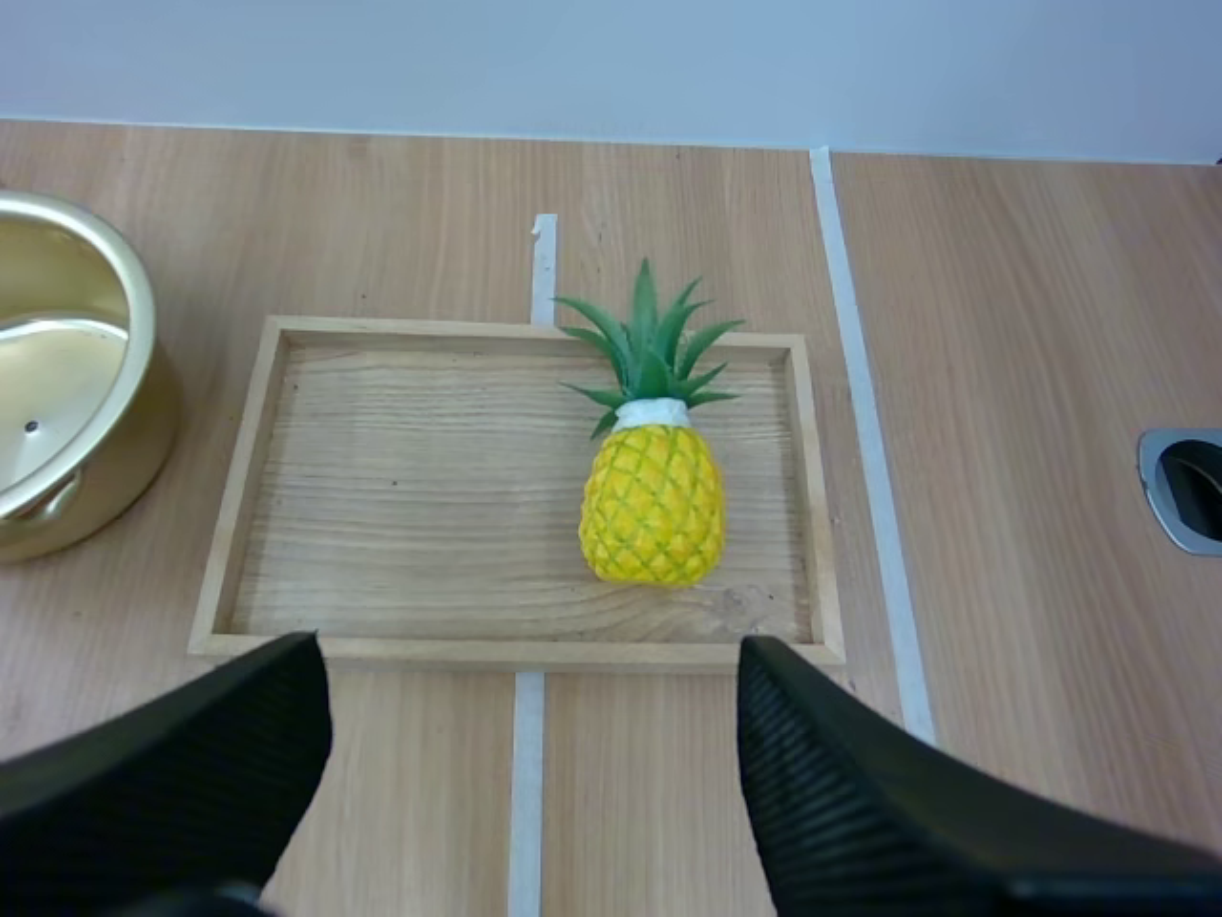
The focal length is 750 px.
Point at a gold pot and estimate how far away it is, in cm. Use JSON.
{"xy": [86, 381], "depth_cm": 35.0}
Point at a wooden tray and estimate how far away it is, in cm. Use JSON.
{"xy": [401, 505], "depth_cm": 33.5}
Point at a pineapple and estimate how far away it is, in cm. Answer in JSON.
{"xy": [655, 501], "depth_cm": 28.0}
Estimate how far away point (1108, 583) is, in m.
0.344
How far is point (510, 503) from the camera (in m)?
0.338
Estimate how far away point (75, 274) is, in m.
0.338
